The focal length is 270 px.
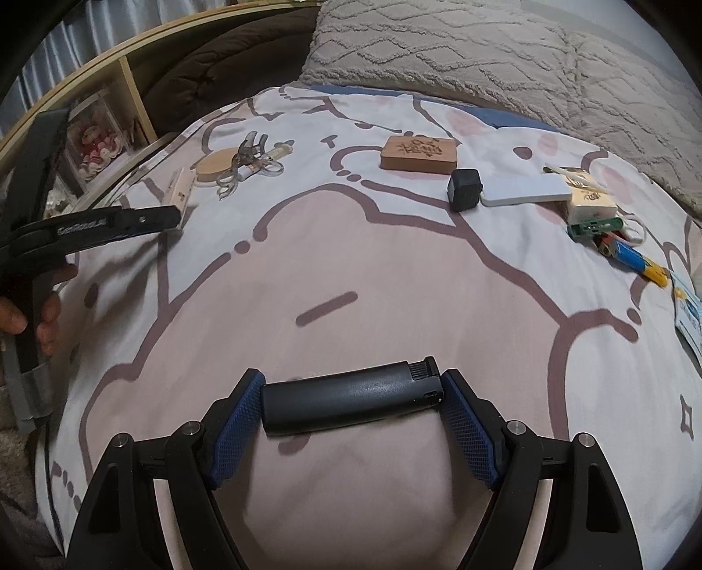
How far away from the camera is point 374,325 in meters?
0.135

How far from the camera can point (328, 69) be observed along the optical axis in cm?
46.4

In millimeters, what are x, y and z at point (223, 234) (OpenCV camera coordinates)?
(-102, -53, 191)

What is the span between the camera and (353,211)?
7.59 inches

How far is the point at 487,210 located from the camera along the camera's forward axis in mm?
185

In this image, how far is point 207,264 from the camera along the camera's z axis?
0.173 metres

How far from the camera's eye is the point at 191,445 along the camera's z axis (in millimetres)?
62

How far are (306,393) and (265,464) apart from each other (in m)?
0.039

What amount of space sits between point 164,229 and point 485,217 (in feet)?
0.814

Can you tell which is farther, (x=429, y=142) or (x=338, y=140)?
(x=338, y=140)

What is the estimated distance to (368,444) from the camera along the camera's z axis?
3.95 inches

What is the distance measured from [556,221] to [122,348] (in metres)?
0.335

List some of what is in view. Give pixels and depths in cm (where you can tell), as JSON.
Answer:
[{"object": "carved wooden block", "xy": [419, 151], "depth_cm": 23.0}, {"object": "pale box", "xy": [181, 193], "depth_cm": 18.7}, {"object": "white power bank", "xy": [524, 191], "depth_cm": 17.6}, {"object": "black cube", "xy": [464, 189], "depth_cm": 17.6}, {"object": "cigarette pack", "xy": [590, 202]}, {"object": "black lighter", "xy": [351, 401], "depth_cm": 9.9}]

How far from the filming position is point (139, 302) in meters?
0.158

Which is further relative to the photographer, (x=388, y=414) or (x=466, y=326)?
(x=466, y=326)

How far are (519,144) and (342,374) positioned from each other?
33.3 cm

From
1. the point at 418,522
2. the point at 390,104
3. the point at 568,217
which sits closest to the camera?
the point at 418,522

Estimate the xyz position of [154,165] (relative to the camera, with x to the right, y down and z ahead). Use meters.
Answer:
(-0.289, -0.198, 0.275)
